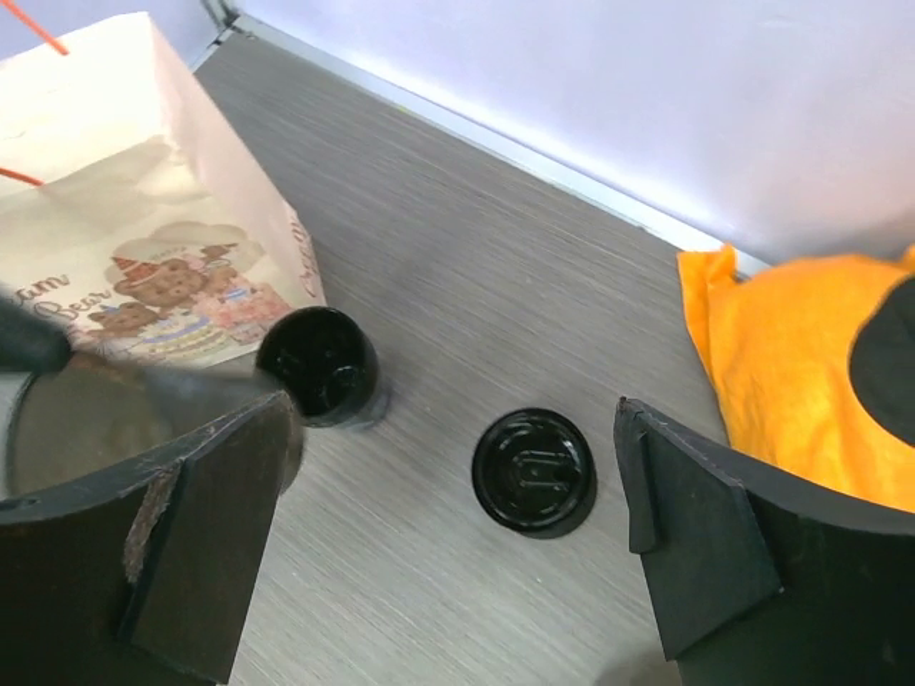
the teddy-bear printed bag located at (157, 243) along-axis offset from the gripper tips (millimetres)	220
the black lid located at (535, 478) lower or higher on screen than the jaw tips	lower
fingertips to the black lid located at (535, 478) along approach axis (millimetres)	110
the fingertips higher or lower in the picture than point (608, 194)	lower
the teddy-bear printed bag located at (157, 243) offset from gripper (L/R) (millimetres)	left: 209
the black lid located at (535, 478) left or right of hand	right
